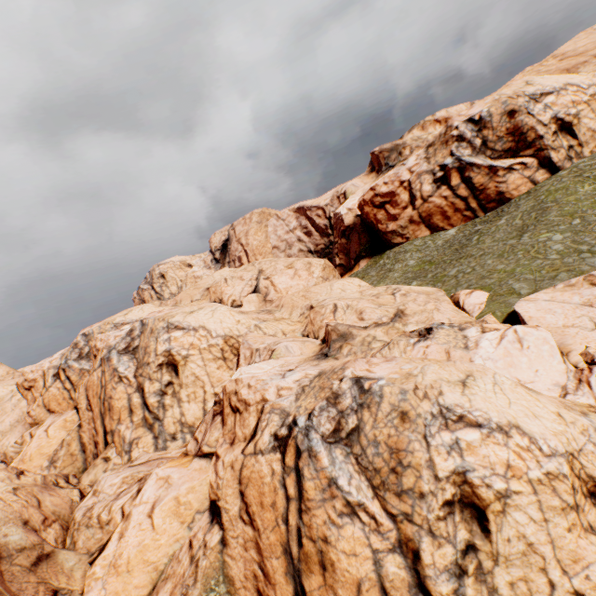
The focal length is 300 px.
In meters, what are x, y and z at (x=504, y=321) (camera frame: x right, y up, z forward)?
(14.04, -1.62, 20.28)

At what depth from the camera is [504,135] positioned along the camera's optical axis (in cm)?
3962

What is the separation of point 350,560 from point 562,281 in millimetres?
22623

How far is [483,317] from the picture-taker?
71.6ft

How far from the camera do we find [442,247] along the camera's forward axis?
131 ft

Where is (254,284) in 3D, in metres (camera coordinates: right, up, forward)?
(-6.93, 2.16, 47.66)

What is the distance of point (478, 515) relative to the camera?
29.7 ft

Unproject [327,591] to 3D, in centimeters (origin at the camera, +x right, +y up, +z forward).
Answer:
(94, -940, 953)

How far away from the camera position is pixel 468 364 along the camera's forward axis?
12.6 m

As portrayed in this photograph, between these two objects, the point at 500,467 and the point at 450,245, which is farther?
the point at 450,245

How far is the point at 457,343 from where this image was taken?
1598 cm

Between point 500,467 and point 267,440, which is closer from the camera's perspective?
point 500,467

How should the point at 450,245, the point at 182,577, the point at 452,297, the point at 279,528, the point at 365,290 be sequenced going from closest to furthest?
1. the point at 279,528
2. the point at 182,577
3. the point at 452,297
4. the point at 365,290
5. the point at 450,245

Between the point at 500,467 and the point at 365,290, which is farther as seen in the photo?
the point at 365,290

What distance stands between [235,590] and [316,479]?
6.79 metres

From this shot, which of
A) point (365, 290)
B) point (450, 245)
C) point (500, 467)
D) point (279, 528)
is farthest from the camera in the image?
point (450, 245)

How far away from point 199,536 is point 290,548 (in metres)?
5.66

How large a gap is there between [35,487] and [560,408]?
28.3 m

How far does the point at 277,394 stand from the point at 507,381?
9.99 meters

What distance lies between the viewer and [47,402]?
4022 cm

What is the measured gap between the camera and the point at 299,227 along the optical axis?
3135 inches

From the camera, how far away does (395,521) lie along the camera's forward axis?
9.20m

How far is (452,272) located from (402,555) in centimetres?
2827
